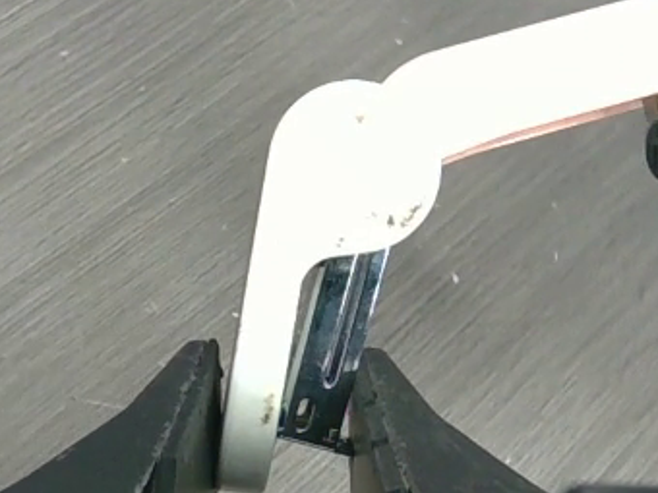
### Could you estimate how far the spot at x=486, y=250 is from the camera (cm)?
36.6 cm, roughly.

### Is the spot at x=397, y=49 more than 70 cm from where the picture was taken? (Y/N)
N

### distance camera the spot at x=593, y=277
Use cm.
It's 37.4 cm away.

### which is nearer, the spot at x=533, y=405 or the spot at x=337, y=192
Should be the spot at x=337, y=192.

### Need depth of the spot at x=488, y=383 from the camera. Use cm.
It's roughly 34.8 cm from the lens.

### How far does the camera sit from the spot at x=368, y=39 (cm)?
I'd say 38.3 cm.

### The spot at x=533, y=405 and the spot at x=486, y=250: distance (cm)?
Close to 6.8 cm.

